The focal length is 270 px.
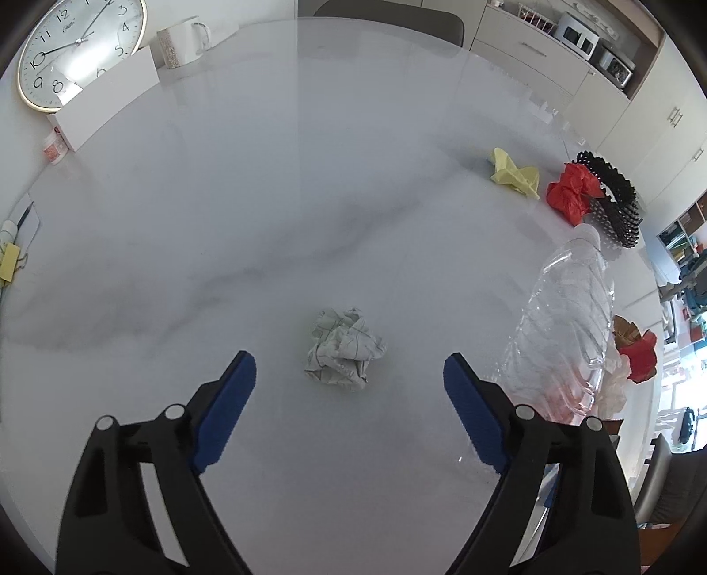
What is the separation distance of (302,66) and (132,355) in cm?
41.0

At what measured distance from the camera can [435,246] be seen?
7.28 inches

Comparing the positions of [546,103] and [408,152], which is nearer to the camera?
[408,152]

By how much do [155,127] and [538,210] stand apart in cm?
44.2

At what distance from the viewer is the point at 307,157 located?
0.686 feet

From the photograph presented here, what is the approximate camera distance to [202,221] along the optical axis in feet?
0.58

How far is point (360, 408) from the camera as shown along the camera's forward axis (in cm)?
13.9

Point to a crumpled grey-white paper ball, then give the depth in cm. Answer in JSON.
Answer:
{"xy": [342, 349], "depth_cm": 12.6}

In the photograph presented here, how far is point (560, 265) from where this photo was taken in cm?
19.6

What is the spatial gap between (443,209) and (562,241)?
0.466 ft

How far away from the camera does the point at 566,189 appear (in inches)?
7.75

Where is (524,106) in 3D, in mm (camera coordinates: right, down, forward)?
(334, -344, 345)

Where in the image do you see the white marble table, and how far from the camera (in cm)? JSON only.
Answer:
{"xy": [309, 199], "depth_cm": 19.1}

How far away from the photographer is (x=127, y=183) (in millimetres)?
186

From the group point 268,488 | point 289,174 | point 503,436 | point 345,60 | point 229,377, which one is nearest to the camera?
point 503,436

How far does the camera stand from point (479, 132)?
10.33 inches

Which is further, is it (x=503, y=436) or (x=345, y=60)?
(x=345, y=60)

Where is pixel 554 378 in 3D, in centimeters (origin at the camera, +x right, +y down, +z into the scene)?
(15.7, 6.9, 15.4)

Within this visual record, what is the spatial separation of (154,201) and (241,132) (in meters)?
0.11
